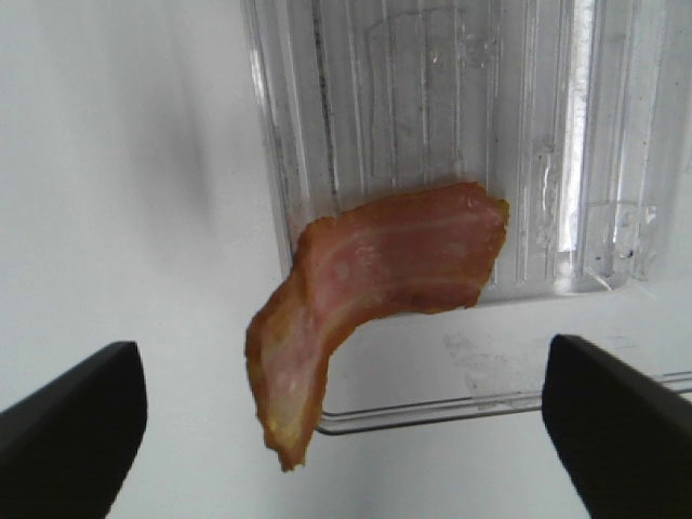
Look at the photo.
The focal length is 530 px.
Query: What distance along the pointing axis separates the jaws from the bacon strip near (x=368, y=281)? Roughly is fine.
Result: The gripper's remaining advance to be level with the bacon strip near (x=368, y=281) is 7 cm.
